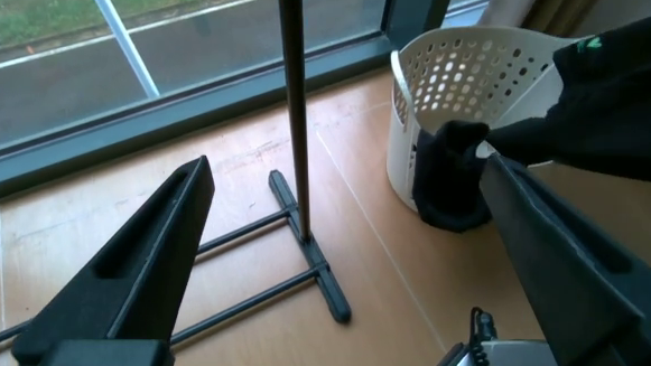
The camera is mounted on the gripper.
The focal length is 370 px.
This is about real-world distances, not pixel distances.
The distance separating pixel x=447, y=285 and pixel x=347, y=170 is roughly 0.344 m.
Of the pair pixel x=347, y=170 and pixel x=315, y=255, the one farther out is pixel x=347, y=170.
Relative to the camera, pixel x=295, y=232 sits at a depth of 0.799 m.
